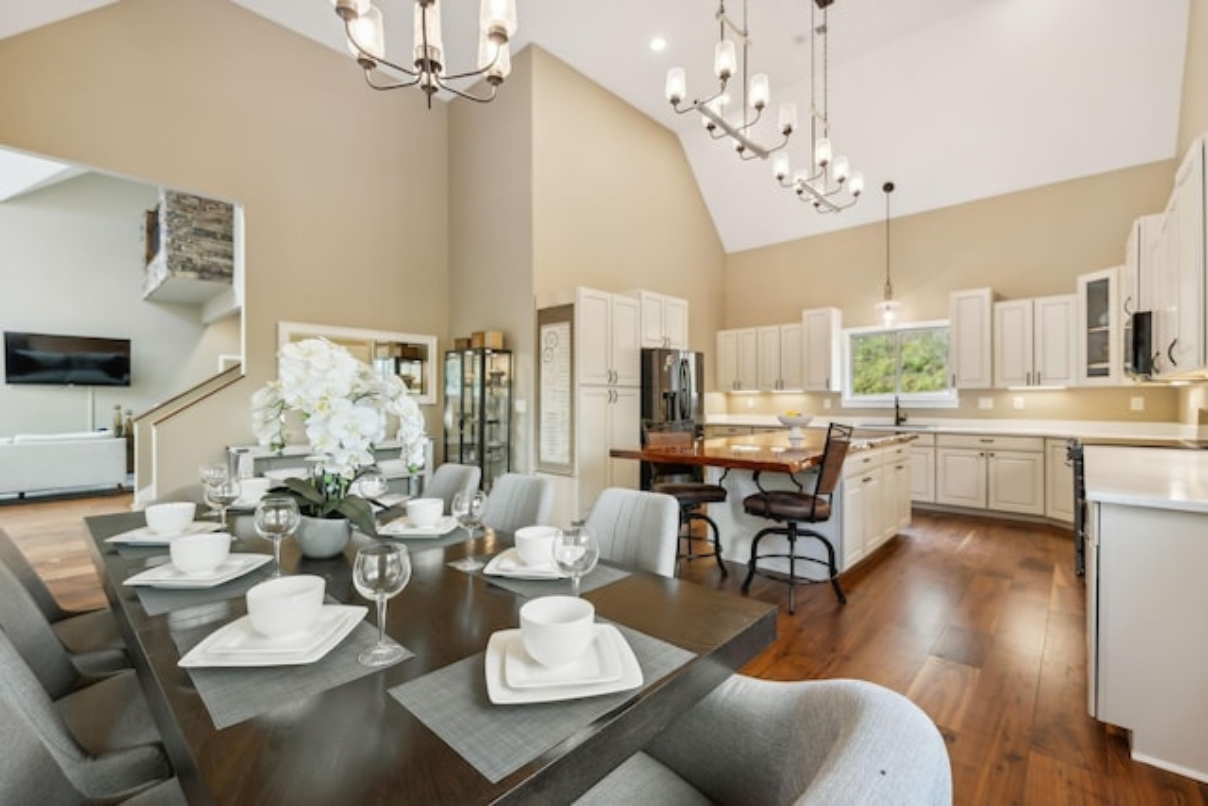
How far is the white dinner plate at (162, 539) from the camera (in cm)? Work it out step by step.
Endpoints: (105, 540), (216, 529)
True span ≈ 36.2 cm
Span in pixels = √((216 − 105)² + (540 − 529)²) = 112 px
Focal length ≈ 520 px
Depth = focal length × true span ÷ span in pixels = 520 × 36.2 ÷ 112 = 168.1 cm
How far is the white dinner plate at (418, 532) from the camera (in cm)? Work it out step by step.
Endpoints: (377, 528), (459, 527)
True span ≈ 28.7 cm
Span in pixels = √((459 − 377)² + (528 − 527)²) = 82 px
Depth = focal length × true span ÷ span in pixels = 520 × 28.7 ÷ 82 = 182.0 cm
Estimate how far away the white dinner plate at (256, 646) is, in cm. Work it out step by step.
Endpoints: (184, 654), (354, 629)
True span ≈ 31.9 cm
Span in pixels = √((354 − 184)² + (654 − 629)²) = 172 px
Depth = focal length × true span ÷ span in pixels = 520 × 31.9 ÷ 172 = 96.4 cm
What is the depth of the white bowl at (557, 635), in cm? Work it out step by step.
Endpoints: (519, 630), (593, 630)
True span ≈ 12.3 cm
Span in pixels = 593 − 519 = 74 px
Depth = focal length × true span ÷ span in pixels = 520 × 12.3 ÷ 74 = 86.4 cm
